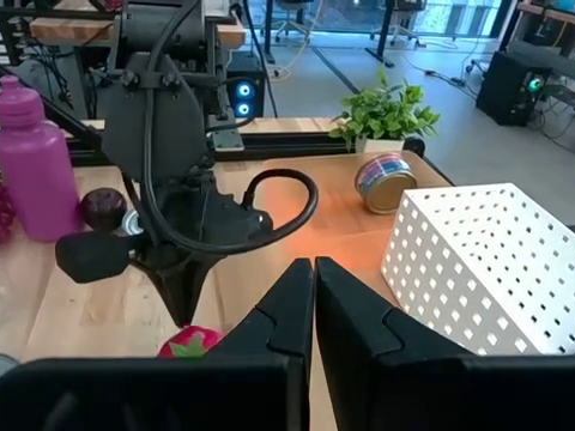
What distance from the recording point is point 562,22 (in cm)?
305.6

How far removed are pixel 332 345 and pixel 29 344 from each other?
0.397 metres

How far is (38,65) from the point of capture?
1.580 meters

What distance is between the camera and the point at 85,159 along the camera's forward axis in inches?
24.74

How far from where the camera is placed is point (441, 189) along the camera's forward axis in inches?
16.88

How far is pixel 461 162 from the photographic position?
8.474 feet

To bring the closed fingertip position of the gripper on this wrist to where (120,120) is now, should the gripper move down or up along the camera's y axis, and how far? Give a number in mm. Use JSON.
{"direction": "up", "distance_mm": 79}

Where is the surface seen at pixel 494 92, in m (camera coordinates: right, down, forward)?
(1.728, -1.027, 3.246)

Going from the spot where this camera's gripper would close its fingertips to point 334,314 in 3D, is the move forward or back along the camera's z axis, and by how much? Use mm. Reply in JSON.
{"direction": "back", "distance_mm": 30}

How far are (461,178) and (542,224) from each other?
2.161 m

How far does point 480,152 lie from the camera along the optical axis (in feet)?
8.930

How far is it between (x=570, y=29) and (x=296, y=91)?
7.306 ft

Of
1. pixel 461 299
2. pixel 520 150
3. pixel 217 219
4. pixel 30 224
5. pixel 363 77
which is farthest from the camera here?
pixel 363 77

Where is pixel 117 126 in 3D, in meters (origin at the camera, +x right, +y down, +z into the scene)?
(-0.109, -0.058, 0.249)

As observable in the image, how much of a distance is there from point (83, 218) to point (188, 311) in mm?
236

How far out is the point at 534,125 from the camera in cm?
316.1

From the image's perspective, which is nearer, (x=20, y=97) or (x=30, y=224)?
(x=20, y=97)

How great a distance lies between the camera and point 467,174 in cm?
245.2

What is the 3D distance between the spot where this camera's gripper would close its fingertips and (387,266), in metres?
0.378

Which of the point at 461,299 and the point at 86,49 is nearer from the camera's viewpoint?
the point at 461,299

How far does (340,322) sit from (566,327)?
42.9cm

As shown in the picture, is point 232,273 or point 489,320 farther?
point 232,273

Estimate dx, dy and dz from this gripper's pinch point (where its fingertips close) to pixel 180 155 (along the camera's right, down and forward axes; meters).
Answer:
(-0.084, -0.060, 0.161)

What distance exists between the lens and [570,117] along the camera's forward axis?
9.795 ft

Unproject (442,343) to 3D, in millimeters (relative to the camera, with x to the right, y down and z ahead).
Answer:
(25, 20, 62)

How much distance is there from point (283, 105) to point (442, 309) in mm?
2946

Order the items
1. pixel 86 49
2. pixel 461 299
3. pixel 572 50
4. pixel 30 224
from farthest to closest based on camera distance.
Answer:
pixel 572 50, pixel 86 49, pixel 30 224, pixel 461 299
